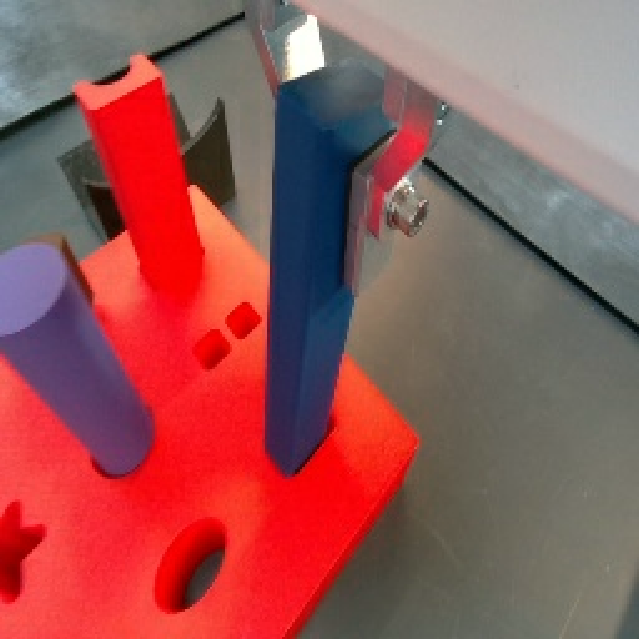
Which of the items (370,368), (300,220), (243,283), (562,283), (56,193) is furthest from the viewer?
(56,193)

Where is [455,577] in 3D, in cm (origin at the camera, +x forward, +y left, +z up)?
(23.5, -8.7, -11.6)

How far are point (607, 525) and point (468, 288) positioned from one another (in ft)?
0.517

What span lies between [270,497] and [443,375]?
0.514 ft

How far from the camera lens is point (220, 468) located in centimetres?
21.3

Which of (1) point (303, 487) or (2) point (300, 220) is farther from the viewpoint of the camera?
(1) point (303, 487)

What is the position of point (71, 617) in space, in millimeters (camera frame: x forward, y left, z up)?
(181, 112, -103)

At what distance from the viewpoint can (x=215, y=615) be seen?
7.15 inches

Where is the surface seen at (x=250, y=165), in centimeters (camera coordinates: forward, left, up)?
(40.6, 6.3, 12.2)

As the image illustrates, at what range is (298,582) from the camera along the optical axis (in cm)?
18.8

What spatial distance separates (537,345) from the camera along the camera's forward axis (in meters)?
0.309

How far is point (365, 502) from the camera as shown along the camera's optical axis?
205 mm

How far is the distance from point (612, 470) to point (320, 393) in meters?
0.223

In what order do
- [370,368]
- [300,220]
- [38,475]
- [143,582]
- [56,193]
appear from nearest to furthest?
[300,220] < [143,582] < [38,475] < [370,368] < [56,193]

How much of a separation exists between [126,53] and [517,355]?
0.500m

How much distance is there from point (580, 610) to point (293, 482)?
18.0 centimetres

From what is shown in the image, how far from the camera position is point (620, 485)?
0.853 feet

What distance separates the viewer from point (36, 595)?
7.26 inches

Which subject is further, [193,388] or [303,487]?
[193,388]

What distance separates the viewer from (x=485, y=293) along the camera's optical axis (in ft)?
1.090

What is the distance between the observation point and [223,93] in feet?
1.528

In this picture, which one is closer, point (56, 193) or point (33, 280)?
point (33, 280)

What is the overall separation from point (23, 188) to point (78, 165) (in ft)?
0.259
